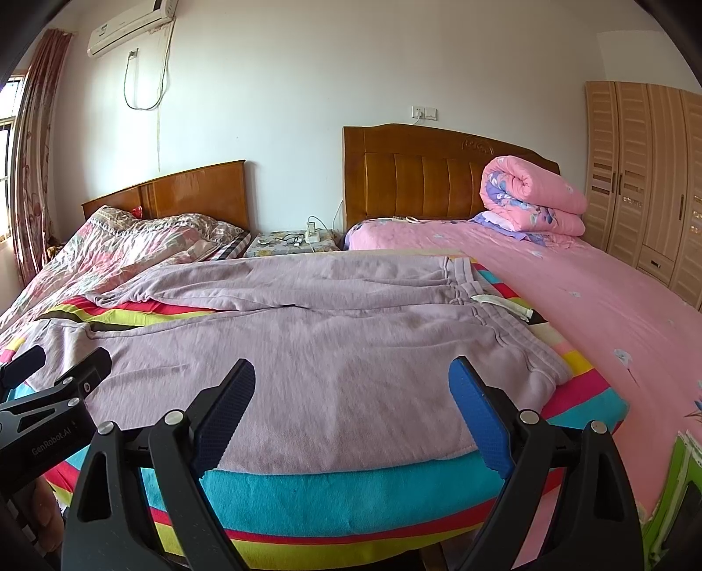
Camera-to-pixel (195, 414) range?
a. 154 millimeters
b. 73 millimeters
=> b.
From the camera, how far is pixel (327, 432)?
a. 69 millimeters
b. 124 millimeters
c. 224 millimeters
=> c.
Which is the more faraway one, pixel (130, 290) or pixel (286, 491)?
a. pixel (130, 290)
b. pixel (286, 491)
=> a.
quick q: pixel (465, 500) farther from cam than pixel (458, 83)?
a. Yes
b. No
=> b.
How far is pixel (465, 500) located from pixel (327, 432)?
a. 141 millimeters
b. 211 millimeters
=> a.
